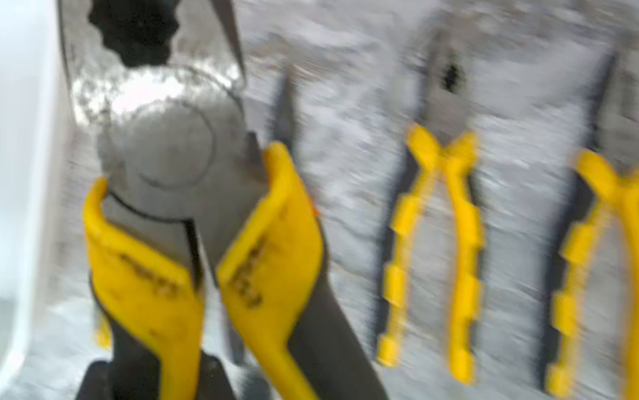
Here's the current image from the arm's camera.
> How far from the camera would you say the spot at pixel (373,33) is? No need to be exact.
0.33 metres.
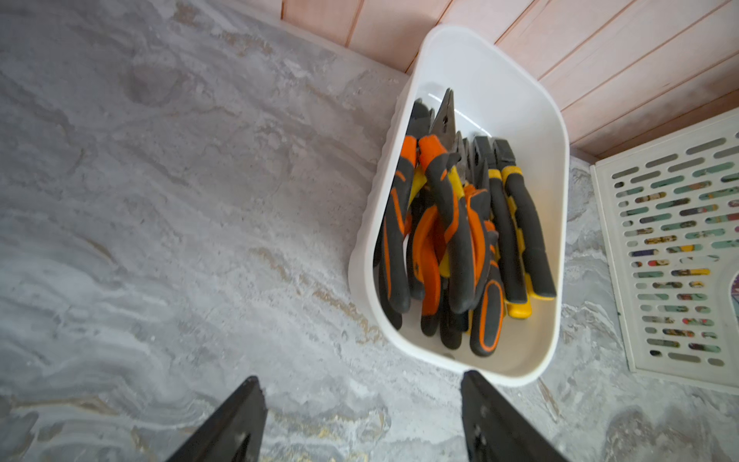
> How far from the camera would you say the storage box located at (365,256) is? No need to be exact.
0.15 metres.
